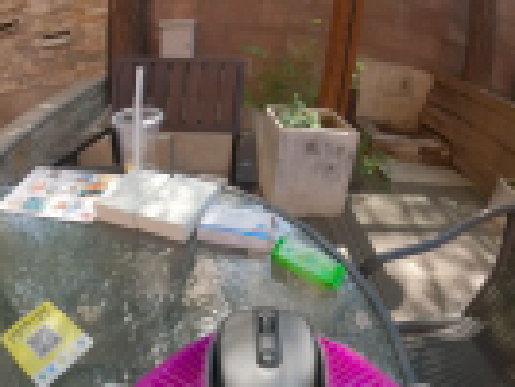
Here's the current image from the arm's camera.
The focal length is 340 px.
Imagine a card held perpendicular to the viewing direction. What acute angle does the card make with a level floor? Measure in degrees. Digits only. 60
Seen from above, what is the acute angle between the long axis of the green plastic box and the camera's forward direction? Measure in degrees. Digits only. 63
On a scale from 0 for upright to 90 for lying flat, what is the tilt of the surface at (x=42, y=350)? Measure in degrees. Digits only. 89
